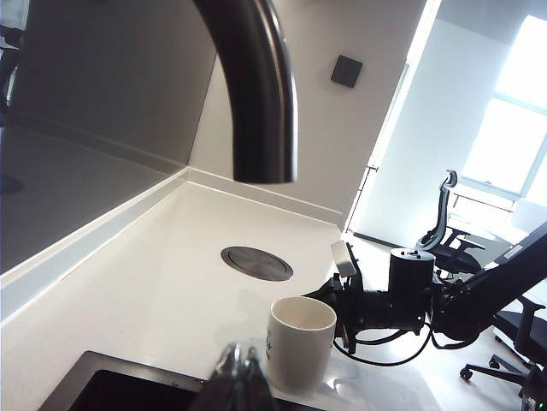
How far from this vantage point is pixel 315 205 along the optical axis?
141.2 centimetres

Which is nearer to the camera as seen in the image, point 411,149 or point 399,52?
point 399,52

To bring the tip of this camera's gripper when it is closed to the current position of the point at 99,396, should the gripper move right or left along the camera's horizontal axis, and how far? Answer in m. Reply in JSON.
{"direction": "left", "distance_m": 0.181}

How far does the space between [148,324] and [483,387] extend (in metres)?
2.526

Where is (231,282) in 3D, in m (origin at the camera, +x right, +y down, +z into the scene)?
(-0.095, 0.144, 0.739)

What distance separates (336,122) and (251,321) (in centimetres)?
90.4

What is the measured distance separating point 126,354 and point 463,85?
4.532 metres

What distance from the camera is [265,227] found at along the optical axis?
3.783 ft

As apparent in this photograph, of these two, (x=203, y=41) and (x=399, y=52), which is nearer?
(x=203, y=41)

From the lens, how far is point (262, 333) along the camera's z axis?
0.602 metres

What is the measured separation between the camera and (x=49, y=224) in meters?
0.542

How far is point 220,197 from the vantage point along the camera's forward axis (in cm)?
132.7

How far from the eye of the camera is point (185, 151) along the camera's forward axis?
126.0 centimetres

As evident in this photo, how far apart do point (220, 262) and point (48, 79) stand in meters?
0.476

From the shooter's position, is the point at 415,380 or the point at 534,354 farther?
the point at 534,354

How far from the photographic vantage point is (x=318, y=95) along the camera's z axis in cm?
132.3

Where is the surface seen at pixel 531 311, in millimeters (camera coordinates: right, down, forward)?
(1377, 575, 2143)

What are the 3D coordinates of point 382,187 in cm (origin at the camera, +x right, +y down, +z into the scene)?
(115.9, -21.3, 442.4)

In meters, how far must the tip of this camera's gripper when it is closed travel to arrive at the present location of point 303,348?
0.398

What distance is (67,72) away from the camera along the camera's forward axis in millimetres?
473

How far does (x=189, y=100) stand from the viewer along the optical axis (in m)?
1.117

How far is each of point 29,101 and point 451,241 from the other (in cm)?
368.9

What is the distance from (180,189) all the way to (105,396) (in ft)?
2.937

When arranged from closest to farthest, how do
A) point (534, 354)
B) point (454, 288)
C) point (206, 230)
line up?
1. point (454, 288)
2. point (206, 230)
3. point (534, 354)

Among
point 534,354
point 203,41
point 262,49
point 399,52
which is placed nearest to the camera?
point 262,49

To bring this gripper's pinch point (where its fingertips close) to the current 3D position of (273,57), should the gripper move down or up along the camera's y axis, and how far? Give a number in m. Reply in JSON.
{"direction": "up", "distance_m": 0.084}

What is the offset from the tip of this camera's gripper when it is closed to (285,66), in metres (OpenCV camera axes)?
(0.011, -0.083, 0.030)
